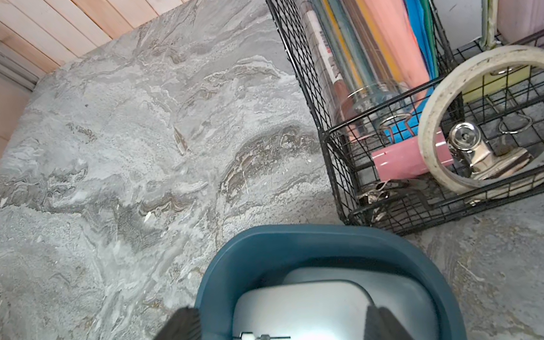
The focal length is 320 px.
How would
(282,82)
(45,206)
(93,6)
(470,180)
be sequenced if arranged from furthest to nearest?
(93,6) → (45,206) → (282,82) → (470,180)

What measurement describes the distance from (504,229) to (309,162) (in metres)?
0.161

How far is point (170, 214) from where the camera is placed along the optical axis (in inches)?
14.72

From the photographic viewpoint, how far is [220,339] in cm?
24.5

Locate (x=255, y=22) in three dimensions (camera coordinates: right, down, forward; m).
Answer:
(-0.023, -0.193, 0.436)

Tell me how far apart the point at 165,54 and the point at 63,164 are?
23.5cm

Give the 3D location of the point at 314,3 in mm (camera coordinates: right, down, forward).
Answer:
(46, -167, 331)

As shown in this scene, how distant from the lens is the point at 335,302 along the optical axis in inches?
8.04

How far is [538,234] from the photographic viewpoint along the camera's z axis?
204 mm

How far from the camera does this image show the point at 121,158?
0.464 meters

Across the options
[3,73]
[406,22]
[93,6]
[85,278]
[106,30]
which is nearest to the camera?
[406,22]

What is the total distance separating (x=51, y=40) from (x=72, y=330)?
1.902 ft

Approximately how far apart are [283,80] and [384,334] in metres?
0.316

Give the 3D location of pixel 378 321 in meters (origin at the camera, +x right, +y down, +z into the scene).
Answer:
(0.029, 0.039, 0.092)

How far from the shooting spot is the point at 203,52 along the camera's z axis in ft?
1.531

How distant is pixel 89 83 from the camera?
2.007 feet

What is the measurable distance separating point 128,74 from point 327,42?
0.390 metres

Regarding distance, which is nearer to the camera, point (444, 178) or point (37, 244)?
point (444, 178)

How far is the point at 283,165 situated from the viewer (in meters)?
0.324

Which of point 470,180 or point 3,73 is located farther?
point 3,73

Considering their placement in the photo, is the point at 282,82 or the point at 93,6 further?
the point at 93,6

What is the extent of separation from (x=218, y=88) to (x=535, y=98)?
12.97 inches

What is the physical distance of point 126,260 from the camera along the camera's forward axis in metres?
0.381
